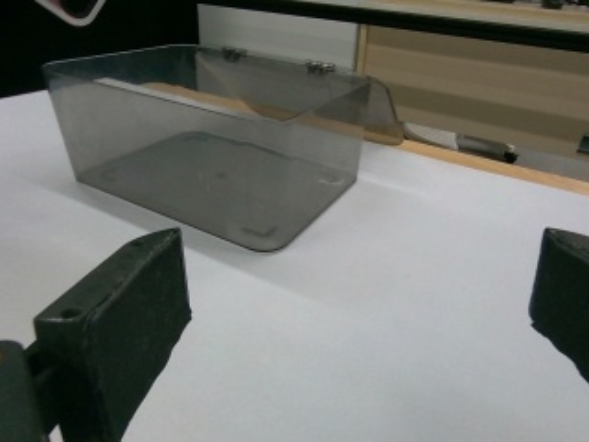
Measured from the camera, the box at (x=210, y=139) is 259mm away.
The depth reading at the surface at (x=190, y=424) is 181mm.
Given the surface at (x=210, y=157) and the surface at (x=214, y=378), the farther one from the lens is the surface at (x=210, y=157).
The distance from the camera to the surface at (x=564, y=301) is 83mm.
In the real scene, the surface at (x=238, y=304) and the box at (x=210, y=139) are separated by 105mm, point to point.
